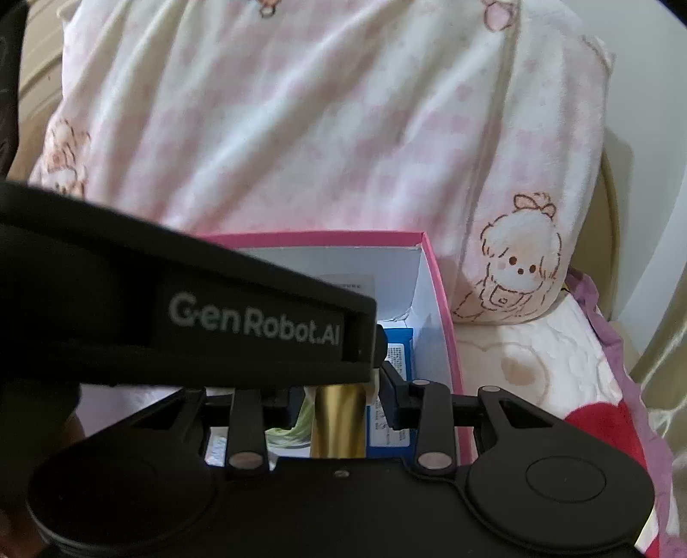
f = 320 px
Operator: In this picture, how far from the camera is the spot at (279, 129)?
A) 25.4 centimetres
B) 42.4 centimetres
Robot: A
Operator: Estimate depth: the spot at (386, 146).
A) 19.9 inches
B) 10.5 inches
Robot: B
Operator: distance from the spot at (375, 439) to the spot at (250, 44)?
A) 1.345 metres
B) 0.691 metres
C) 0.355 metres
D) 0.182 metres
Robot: C
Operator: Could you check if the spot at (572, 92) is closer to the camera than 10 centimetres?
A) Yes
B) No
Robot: B
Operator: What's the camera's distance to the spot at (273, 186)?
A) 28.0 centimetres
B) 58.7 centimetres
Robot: A
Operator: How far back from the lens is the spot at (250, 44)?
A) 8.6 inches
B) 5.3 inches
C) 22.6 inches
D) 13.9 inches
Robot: A
